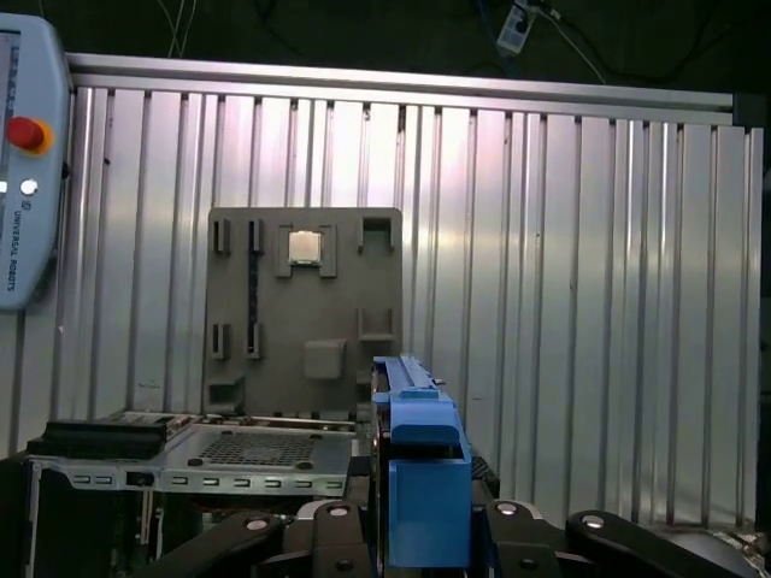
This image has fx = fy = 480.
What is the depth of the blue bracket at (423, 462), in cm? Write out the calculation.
True size ~ 2.1 cm
Edges: (389, 466), (470, 457)
Size in the image = sqrt((470 - 389)**2 + (466 - 457)**2) = 81 px
Depth = focal length * true size / size in the image = 480 * 2.1 / 81 = 12.4 cm
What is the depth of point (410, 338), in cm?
52.5
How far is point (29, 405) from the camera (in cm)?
50.6
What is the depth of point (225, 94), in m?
0.52
